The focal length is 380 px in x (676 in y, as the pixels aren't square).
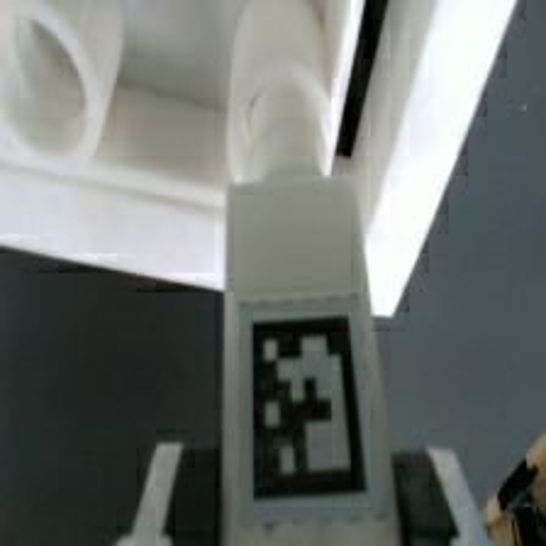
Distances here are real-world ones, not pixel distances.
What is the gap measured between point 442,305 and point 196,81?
13.4 centimetres

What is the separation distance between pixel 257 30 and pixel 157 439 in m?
0.176

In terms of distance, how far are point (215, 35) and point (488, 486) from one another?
0.260m

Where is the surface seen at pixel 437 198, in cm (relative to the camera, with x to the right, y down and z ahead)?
(5.3, -1.3, 12.7)

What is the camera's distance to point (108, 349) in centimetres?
20.4

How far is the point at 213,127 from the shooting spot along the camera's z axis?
13.7cm

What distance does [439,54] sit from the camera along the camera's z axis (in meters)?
0.107

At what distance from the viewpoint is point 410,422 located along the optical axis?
0.239m

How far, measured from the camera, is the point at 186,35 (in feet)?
0.431

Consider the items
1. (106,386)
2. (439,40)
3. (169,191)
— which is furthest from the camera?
(106,386)

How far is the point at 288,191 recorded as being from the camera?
8.1 centimetres

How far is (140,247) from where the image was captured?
5.19 inches

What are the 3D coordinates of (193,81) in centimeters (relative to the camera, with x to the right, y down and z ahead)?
(-3.0, -3.8, 13.9)

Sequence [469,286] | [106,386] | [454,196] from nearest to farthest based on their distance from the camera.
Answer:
[454,196] < [469,286] < [106,386]

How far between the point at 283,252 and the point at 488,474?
254 millimetres

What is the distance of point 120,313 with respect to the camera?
0.628 feet

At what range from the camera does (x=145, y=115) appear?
0.436 ft

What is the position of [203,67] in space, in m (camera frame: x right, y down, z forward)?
(-0.026, -0.040, 0.136)

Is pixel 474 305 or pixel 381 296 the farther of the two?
pixel 474 305

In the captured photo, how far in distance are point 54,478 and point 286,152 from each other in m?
0.247

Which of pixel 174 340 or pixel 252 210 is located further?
pixel 174 340

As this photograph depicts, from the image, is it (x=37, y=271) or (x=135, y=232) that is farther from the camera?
(x=37, y=271)

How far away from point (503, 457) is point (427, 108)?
0.673 ft
